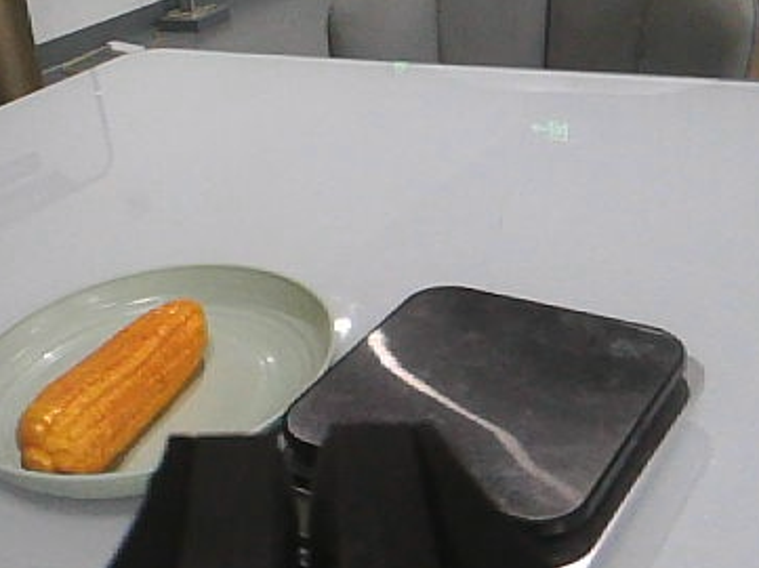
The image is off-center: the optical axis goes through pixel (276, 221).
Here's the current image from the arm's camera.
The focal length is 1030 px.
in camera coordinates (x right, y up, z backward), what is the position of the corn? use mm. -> -85, -87, -466
